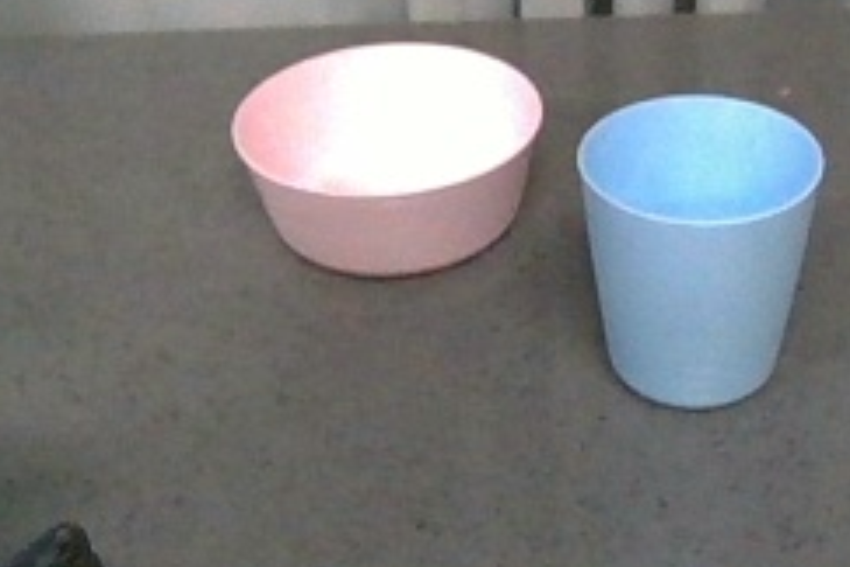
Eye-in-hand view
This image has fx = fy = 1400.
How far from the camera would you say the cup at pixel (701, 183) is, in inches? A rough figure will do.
18 in
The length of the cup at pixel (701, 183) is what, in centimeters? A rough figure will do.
10 cm
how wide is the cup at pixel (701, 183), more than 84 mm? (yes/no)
No
